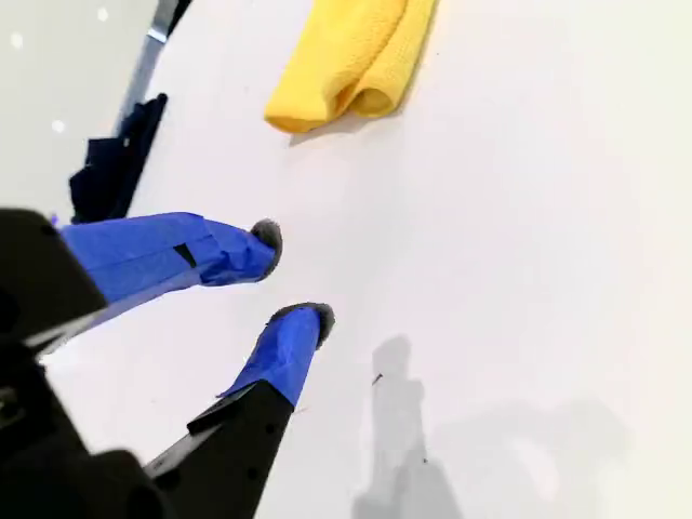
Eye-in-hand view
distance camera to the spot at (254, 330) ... 0.28m
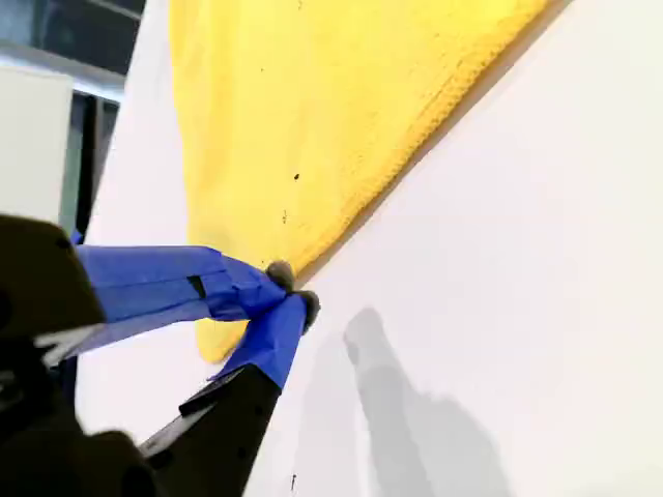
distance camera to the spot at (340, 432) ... 0.16m
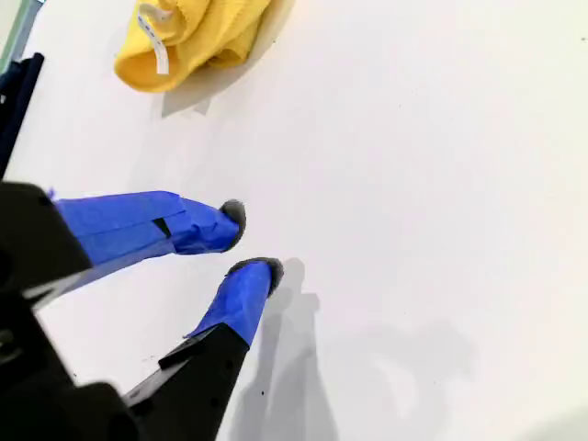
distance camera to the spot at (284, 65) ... 0.21m
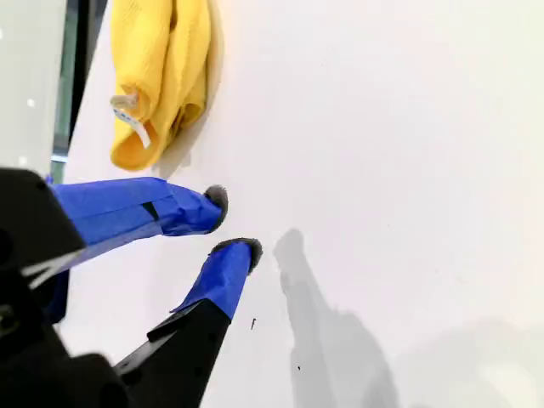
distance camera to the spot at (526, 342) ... 0.09m
